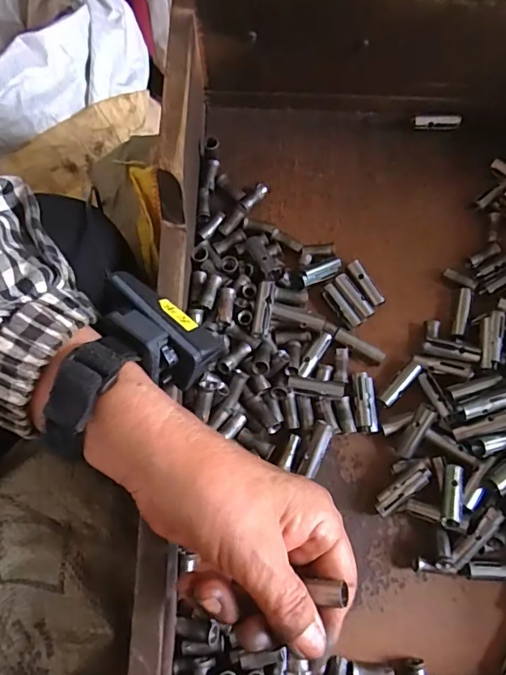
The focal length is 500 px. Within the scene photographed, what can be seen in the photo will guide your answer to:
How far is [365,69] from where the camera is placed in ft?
1.231

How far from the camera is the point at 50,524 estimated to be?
12.31 inches

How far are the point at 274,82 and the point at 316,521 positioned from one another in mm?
326

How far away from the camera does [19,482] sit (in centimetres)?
31.8

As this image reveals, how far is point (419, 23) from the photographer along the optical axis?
1.102ft

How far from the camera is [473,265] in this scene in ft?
1.200

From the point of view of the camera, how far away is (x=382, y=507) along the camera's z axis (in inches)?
12.23

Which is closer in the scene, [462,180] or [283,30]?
[283,30]

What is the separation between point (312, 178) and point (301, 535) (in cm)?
27.7

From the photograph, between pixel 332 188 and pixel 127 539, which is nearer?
pixel 127 539

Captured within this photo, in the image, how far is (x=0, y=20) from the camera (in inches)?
27.60

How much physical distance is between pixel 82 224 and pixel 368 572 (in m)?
0.294

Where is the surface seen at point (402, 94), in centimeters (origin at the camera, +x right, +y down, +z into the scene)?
(11.8, -19.1, 39.6)

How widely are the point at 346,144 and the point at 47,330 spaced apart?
0.287 meters

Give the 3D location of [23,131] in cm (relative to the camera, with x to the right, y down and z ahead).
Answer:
(-25.4, -22.8, 55.9)

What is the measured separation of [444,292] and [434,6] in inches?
7.31

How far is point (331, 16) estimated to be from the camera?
33.2 centimetres

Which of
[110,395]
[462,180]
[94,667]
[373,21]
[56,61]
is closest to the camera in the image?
[110,395]

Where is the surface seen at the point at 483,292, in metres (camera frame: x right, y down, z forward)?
(0.166, -0.032, 0.359)

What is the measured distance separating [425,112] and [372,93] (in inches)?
1.88

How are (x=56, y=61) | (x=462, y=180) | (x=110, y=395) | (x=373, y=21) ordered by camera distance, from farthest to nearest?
(x=56, y=61)
(x=462, y=180)
(x=373, y=21)
(x=110, y=395)

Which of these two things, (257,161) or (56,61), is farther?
(56,61)

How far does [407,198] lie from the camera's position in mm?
390
